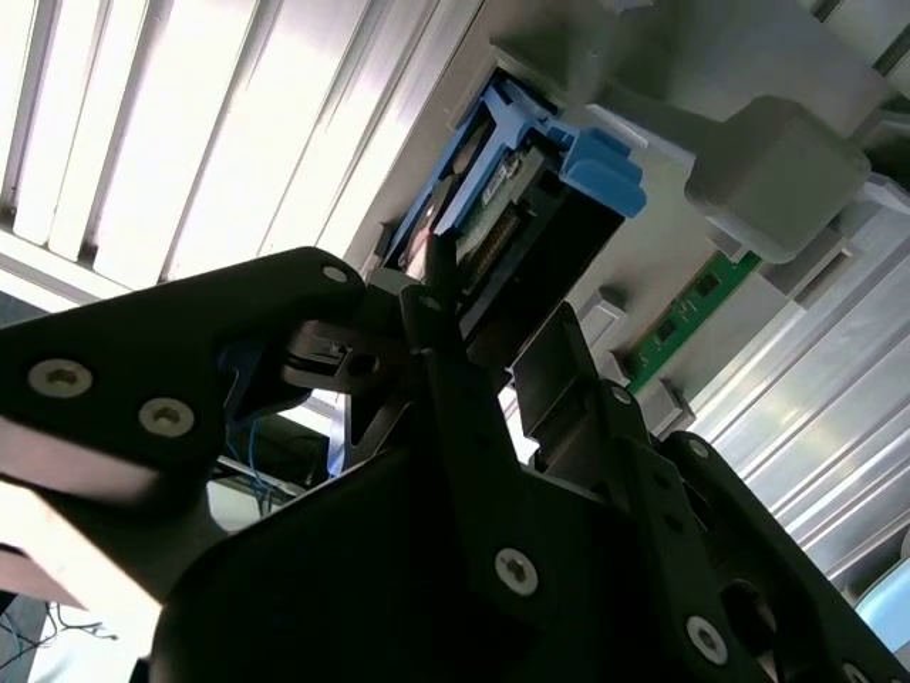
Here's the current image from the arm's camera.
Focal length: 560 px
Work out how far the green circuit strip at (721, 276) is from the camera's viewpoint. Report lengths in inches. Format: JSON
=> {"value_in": 10.4}
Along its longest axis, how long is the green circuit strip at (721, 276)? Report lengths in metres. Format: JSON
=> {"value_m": 0.075}
